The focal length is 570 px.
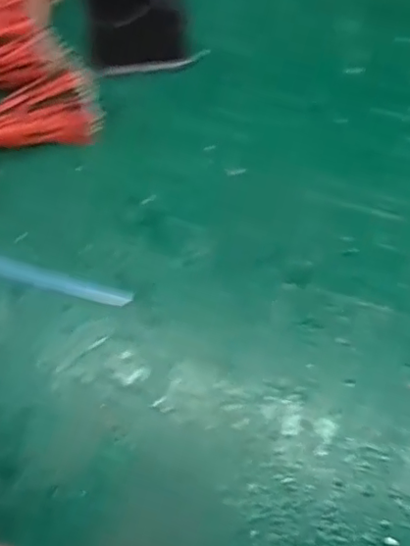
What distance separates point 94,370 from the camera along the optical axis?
0.36 m

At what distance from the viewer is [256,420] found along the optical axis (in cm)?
34.7

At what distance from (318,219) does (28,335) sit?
0.670 ft

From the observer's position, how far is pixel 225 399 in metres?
0.35

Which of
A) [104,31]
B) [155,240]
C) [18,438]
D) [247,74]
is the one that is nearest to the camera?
[18,438]

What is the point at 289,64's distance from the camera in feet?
1.40

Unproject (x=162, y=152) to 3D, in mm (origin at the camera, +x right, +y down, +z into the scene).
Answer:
(-30, -84, 400)

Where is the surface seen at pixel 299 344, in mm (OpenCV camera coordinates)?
(59, 45, 360)

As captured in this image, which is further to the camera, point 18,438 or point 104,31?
point 104,31

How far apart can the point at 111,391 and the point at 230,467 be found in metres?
0.09

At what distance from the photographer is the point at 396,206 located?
0.39 metres

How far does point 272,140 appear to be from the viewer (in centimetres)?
40.5

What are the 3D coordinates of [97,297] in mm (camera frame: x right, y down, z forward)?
(-71, 16, 372)

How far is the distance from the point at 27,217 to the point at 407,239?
0.26 metres

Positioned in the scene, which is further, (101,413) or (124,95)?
(124,95)

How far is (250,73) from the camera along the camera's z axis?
16.64 inches

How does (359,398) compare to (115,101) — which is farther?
(115,101)

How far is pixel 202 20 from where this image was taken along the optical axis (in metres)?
0.43

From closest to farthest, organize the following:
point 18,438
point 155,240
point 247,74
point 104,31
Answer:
point 18,438
point 155,240
point 247,74
point 104,31

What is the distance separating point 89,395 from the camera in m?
0.35

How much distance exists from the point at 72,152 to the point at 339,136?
187 millimetres

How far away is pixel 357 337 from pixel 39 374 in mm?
202

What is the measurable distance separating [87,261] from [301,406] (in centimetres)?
16.7
